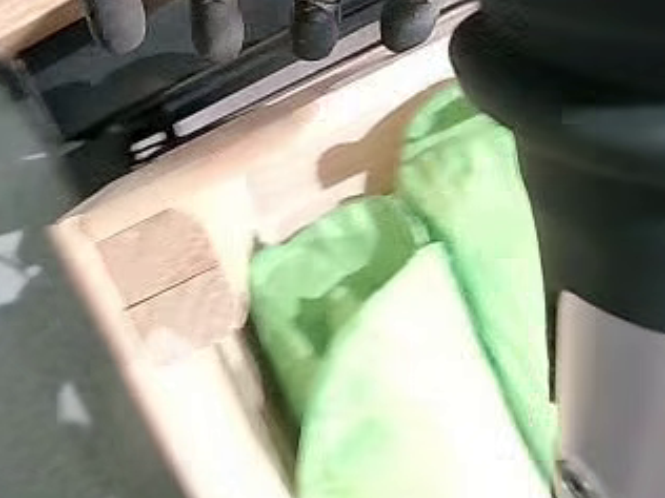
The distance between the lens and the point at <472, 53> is 71 millimeters.
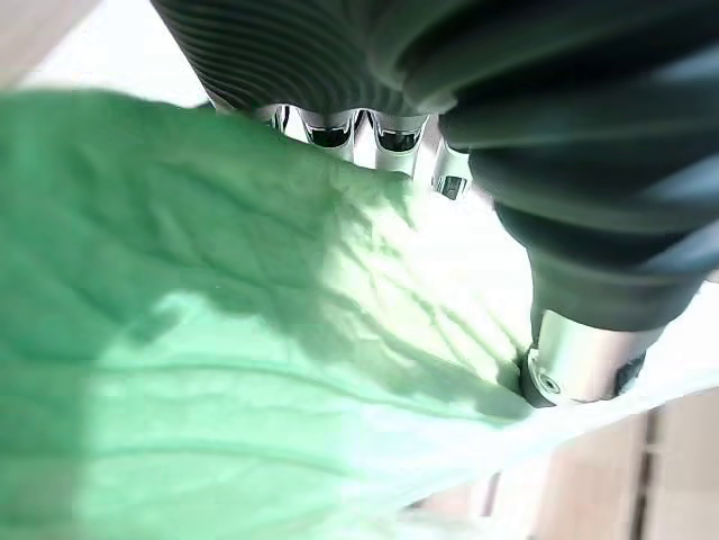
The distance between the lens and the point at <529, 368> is 100 millimeters.
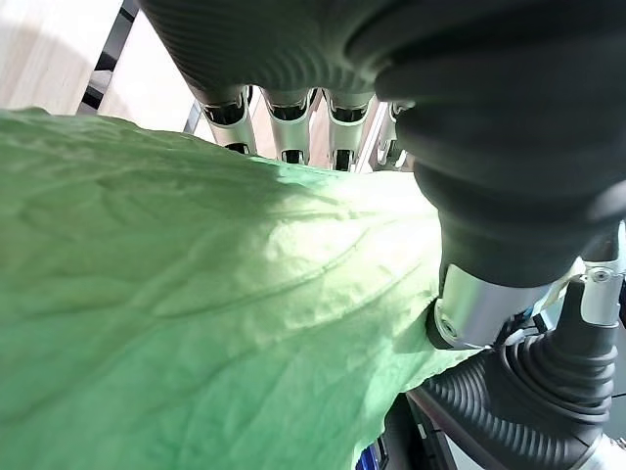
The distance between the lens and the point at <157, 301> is 71 millimeters.
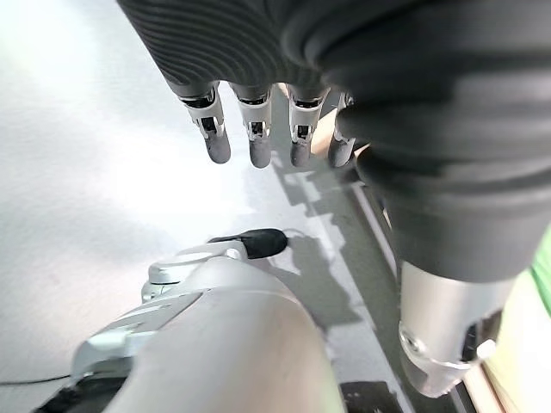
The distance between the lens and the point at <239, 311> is 155 millimeters.
